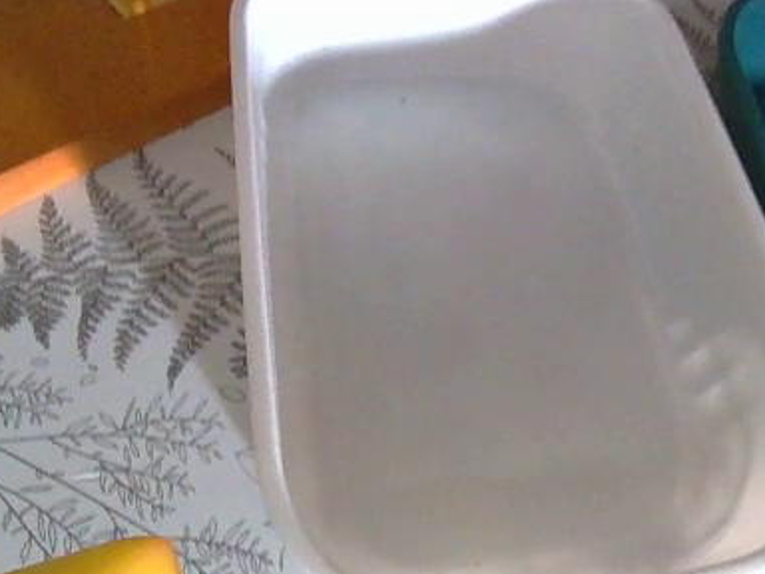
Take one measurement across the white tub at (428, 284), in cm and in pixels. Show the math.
Actual size ≈ 16.4 cm
Edge pixels: (245, 320), (763, 220)
Size in pixels = √((763 - 245)² + (320 - 220)²) = 528 px
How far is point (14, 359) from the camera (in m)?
0.251
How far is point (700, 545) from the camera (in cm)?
25.3
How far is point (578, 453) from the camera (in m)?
0.268
